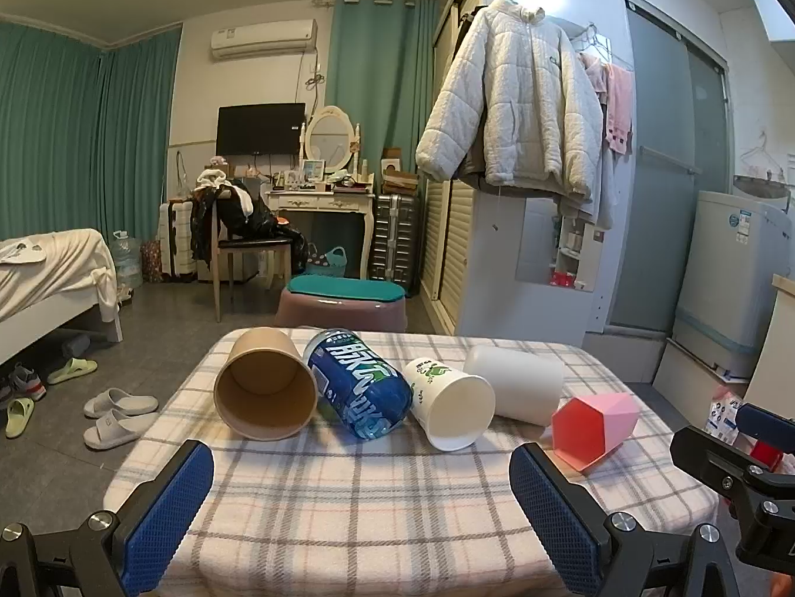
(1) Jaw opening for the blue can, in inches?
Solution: 2.3 inches.
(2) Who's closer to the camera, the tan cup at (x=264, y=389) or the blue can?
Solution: The blue can.
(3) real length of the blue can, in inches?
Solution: 4.6 inches.
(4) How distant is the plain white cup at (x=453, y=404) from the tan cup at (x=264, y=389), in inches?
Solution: 7.7 inches.
